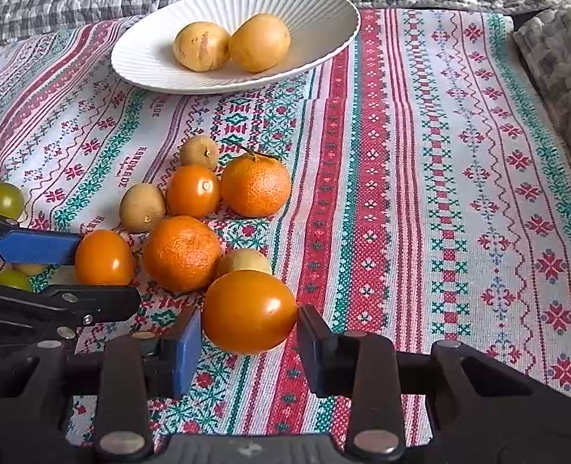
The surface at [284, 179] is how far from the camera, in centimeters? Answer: ~22.8 cm
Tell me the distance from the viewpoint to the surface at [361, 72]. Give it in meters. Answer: ~0.325 m
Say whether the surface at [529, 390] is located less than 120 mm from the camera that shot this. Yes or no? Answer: Yes
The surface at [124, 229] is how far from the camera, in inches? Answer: ~9.4 in
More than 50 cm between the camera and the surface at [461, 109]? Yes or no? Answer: No
